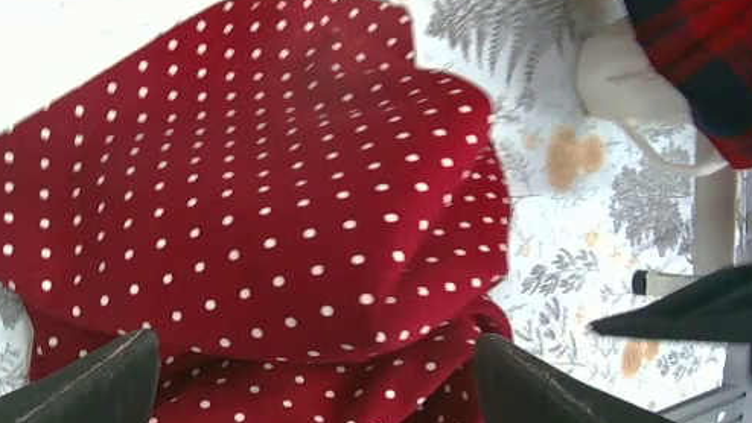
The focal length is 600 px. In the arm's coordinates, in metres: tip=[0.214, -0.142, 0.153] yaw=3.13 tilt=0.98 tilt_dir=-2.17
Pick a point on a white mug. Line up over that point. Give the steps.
White mug: at (621, 87)
Where the gripper would land: (246, 327)
Error right in the image ≈ 0.335 m
Error up in the image ≈ 0.118 m
Image right, in the arm's axes = (cos(yaw), sin(yaw)) = (cos(3.13), sin(3.13)) = (-1.000, 0.012)
Image up, in the arm's axes = (-sin(yaw), cos(yaw)) = (-0.012, -1.000)
Move = error right × image right + error up × image up = 0.335 × (-1.000, 0.012) + 0.118 × (-0.012, -1.000) = (-0.336, -0.114) m
Goal = tip + move = (0.214, -0.142) + (-0.336, -0.114) = (-0.122, -0.256) m
Distance to move = √((-0.336)² + (-0.114)²) = 0.355 m
Lined up to begin with (within 0.02 m)? 0.355 ≥ 0.02, so no
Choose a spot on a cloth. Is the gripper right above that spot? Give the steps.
Cloth: at (273, 194)
Where the gripper would land: (246, 327)
Error right in the image ≈ 0.017 m
Error up in the image ≈ 0.038 m
Image right, in the arm's axes = (cos(yaw), sin(yaw)) = (cos(3.13), sin(3.13)) = (-1.000, 0.012)
Image up, in the arm's axes = (-sin(yaw), cos(yaw)) = (-0.012, -1.000)
Move = error right × image right + error up × image up = 0.017 × (-1.000, 0.012) + 0.038 × (-0.012, -1.000) = (-0.017, -0.038) m
Goal = tip + move = (0.214, -0.142) + (-0.017, -0.038) = (0.197, -0.180) m
Distance to move = √((-0.017)² + (-0.038)²) = 0.042 m
Lined up (within 0.02 m)? 0.042 ≥ 0.02, so no
